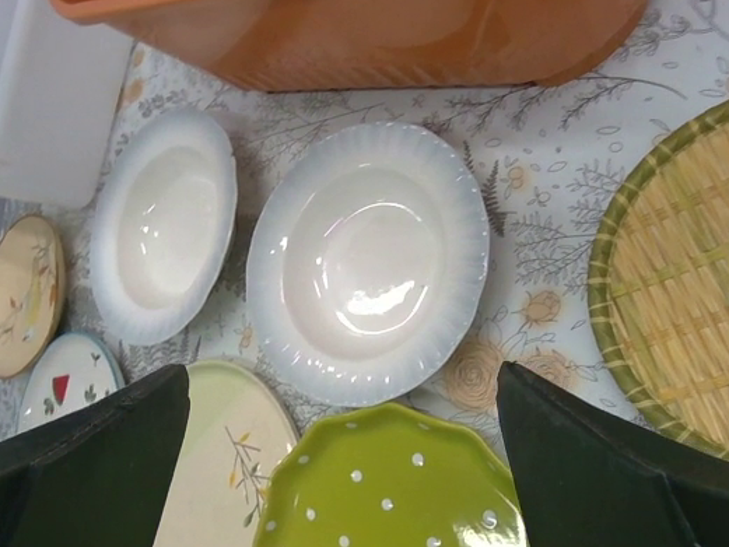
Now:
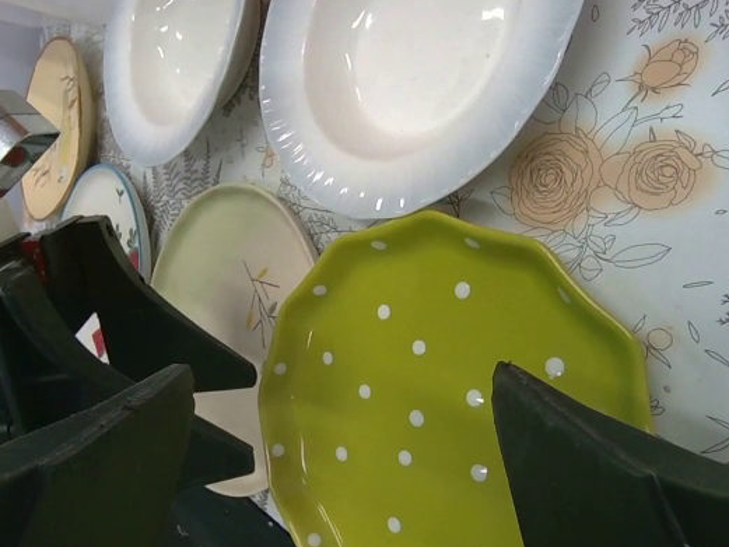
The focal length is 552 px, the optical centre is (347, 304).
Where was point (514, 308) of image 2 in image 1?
[457, 473]
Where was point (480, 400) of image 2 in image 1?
[437, 544]
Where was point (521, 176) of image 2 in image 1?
[452, 373]
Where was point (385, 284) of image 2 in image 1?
[357, 455]
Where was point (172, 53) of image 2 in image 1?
[155, 250]
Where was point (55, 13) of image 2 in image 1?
[41, 202]
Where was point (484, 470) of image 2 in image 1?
out of view
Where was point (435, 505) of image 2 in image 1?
out of view
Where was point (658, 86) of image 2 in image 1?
[538, 319]
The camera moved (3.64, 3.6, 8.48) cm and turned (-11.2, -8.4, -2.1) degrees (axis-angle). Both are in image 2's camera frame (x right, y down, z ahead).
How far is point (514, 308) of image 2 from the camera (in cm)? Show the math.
In image 1: (457, 473)
Lens distortion: small
Without the rotation = (457, 473) rotated by (11.2, 8.4, 2.1) degrees = (534, 370)
Disparity in y = 370 - 308 = 62 px
Pixels from centre = 370 - 304 = 66 px
Depth = (focal length * move down - pixels from centre * move ahead) / disparity = (552 * 3.6 - 66 * 8.48) / 62 = (1987.2 - 559.68) / 62 = 1427.52 / 62 = 23.0 cm
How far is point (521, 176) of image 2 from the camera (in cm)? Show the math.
In image 1: (452, 373)
Lens distortion: small
Without the rotation = (452, 373) rotated by (11.2, 8.4, 2.1) degrees = (537, 271)
Disparity in y = 271 - 176 = 95 px
Pixels from centre = 271 - 304 = -33 px
Depth = (focal length * move down - pixels from centre * move ahead) / disparity = (552 * 3.6 - (-33) * 8.48) / 95 = (1987.2 - (-279.84)) / 95 = 2267.04 / 95 = 23.9 cm
